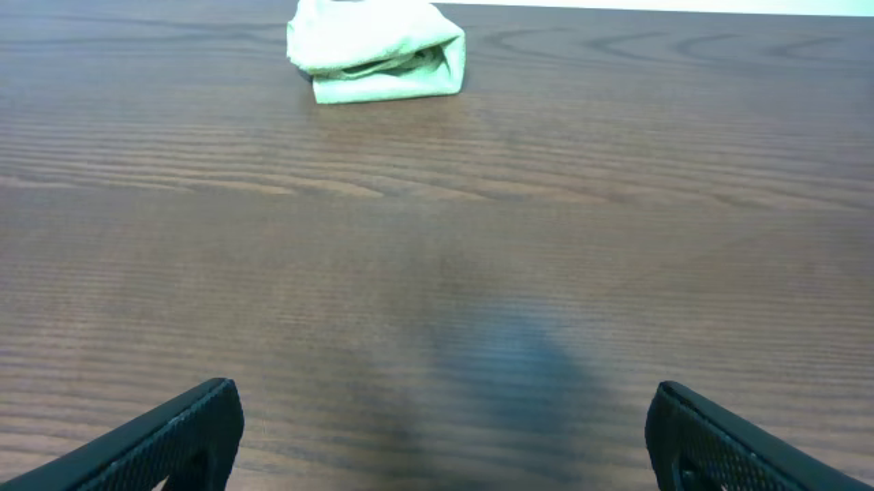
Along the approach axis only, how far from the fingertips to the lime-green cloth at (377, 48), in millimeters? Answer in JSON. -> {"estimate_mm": 321}
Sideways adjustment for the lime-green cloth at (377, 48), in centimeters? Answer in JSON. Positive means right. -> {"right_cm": -5.1}
